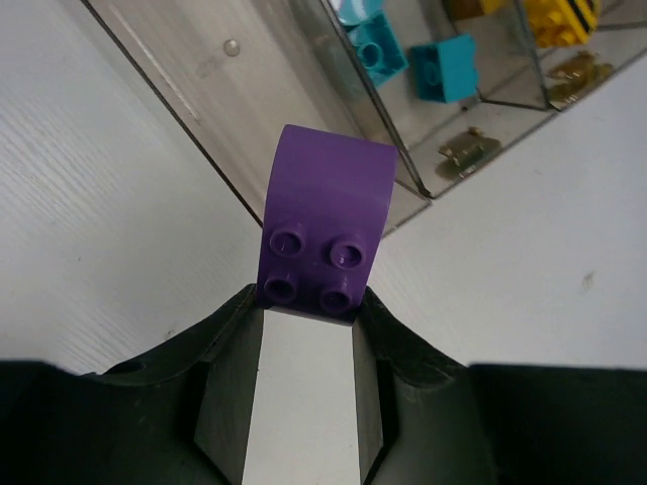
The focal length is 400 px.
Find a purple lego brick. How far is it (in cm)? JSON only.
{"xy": [331, 181], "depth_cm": 9.9}
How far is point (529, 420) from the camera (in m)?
0.03
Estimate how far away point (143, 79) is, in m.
0.21
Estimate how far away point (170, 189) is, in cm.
23.4
